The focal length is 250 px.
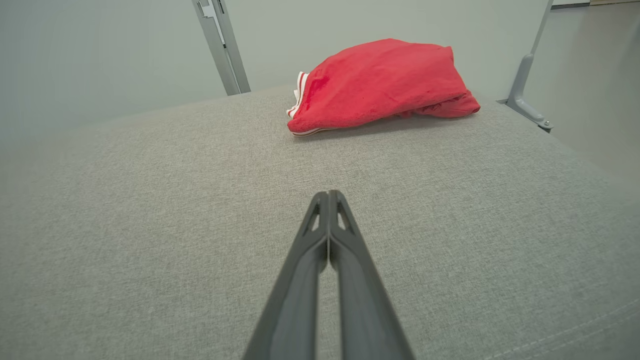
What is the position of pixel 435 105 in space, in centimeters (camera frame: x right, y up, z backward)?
(13.5, 8.8, -29.2)

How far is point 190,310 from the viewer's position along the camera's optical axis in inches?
6.81

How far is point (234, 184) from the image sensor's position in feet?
0.827

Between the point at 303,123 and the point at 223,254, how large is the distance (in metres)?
0.159

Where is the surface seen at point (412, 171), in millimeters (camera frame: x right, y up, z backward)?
(91, 8, -246)

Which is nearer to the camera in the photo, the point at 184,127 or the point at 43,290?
the point at 43,290

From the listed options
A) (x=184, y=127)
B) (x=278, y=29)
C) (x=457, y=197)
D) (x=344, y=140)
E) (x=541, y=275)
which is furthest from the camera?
(x=278, y=29)

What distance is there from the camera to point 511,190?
0.225 metres

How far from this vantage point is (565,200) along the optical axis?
212 mm

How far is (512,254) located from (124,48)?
907 millimetres

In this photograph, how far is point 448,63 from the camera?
11.24 inches

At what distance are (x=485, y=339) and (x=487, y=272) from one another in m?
0.045

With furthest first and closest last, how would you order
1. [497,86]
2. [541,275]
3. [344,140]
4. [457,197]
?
[497,86] > [344,140] > [457,197] > [541,275]

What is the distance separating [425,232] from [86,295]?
27.0 centimetres

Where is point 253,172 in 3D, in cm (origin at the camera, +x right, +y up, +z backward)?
(-7.0, 0.8, -26.3)

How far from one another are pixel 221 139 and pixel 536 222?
33.7 cm

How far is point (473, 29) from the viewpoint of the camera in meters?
0.785

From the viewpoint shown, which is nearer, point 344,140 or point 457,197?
point 457,197

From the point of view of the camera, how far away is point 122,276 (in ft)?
0.629

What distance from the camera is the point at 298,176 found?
252 mm

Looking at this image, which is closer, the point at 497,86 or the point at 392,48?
the point at 392,48

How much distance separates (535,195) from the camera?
21.9cm

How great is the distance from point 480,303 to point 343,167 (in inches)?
6.15
